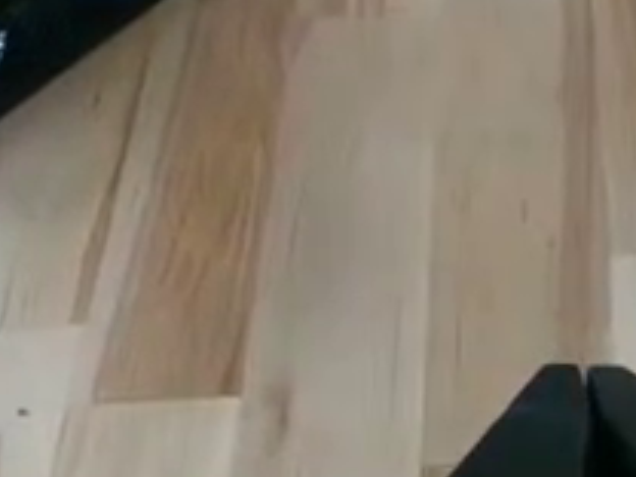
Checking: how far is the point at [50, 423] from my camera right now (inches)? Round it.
10 in
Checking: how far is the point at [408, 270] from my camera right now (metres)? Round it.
0.25 m
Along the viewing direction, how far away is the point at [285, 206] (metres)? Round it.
0.27 m
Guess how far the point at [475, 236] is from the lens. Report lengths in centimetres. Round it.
25 cm
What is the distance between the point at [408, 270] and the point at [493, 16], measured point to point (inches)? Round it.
3 in
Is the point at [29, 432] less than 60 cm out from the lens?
Yes
